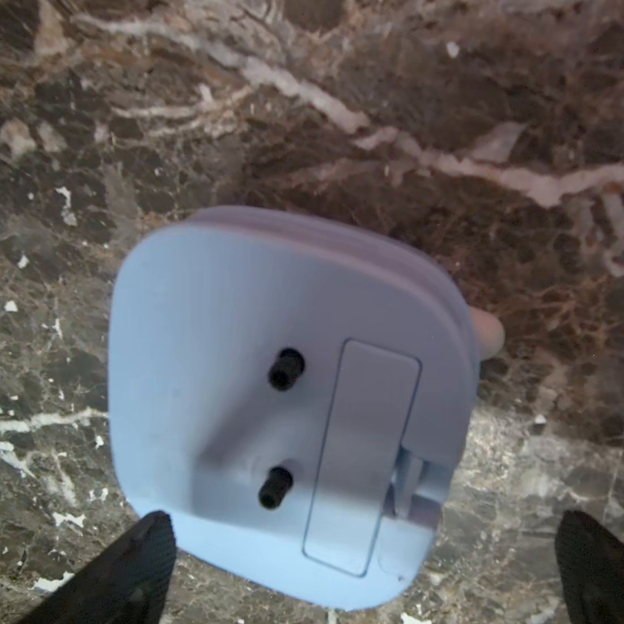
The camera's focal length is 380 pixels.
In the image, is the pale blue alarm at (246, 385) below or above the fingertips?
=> above
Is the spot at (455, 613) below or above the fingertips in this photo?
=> below
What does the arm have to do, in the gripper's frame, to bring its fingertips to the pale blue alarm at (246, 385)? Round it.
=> left by 3 centimetres, up by 3 centimetres, forward by 1 centimetre
